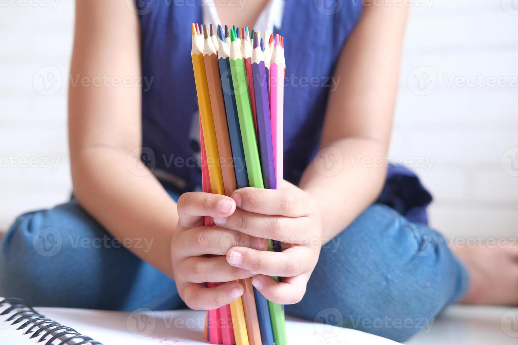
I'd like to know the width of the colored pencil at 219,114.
0.7 centimeters
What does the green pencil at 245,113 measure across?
0.7 centimeters
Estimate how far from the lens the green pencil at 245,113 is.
37.8 centimeters
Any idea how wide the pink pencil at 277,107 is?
0.7 centimeters
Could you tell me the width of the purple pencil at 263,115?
0.6 centimeters
